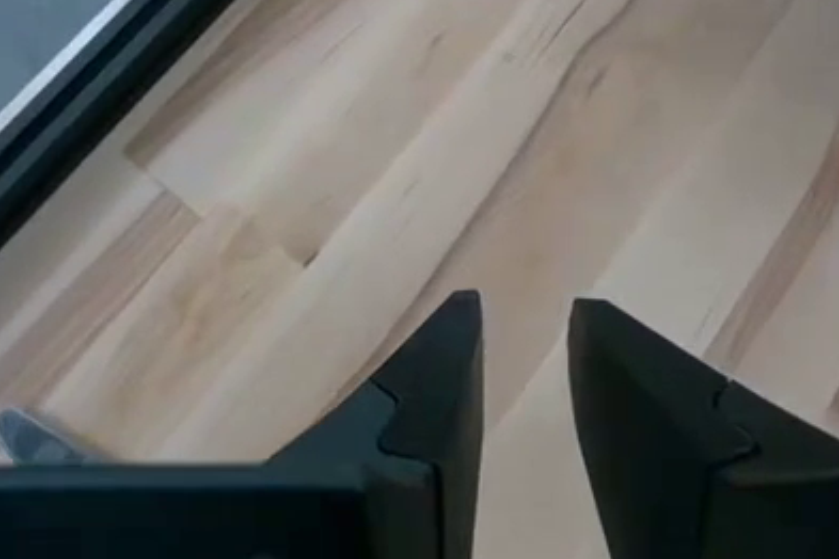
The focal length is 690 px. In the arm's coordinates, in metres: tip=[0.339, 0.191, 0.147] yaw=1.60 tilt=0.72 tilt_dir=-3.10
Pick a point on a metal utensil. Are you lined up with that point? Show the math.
Metal utensil: pixel (33, 436)
Going straight down, the gripper lands at: (499, 402)
Gap right in the image ~ -0.160 m
Gap up in the image ~ -0.012 m
Image right, in the arm's axes = (cos(yaw), sin(yaw)) = (cos(1.60), sin(1.60)) = (-0.029, 1.000)
Image up, in the arm's axes = (-sin(yaw), cos(yaw)) = (-1.000, -0.029)
Move = gap right * image right + gap up * image up = -0.160 * (-0.029, 1.000) + (-0.012) * (-1.000, -0.029) = (0.017, -0.160) m
Target = tip + move = (0.339, 0.191) + (0.017, -0.160) = (0.356, 0.031) m
Distance to move = sqrt(0.017**2 + (-0.160)**2) = 0.161 m
Lined up (within 0.02 m)? 0.161 >= 0.02, so no
